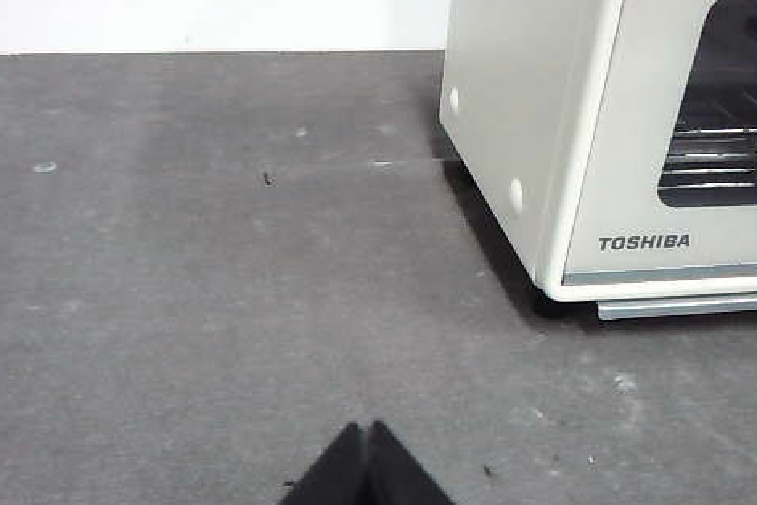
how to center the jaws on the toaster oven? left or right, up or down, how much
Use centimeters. right by 10.6 cm; up by 3.9 cm
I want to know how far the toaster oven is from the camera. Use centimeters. 27.1 cm
